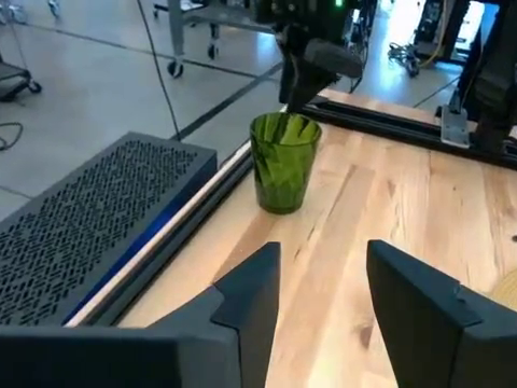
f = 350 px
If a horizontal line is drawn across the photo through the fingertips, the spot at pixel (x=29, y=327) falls below it.
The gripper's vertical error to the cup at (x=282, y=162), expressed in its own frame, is 5.0 centimetres down.
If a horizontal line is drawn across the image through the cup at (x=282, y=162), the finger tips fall below it.
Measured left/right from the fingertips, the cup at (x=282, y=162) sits 2.8 centimetres left.
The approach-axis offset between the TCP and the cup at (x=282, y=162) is 32.4 centimetres.
